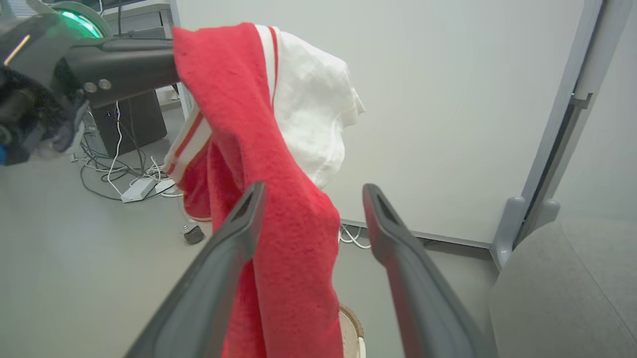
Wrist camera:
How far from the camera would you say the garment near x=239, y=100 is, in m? 0.11 m.
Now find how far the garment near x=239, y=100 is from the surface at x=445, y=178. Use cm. 66 cm.
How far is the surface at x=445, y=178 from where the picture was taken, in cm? 65 cm.
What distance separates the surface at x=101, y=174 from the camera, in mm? 1365 mm.
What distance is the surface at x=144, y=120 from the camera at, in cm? 181 cm.
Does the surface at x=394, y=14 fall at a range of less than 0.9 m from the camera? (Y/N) Y.
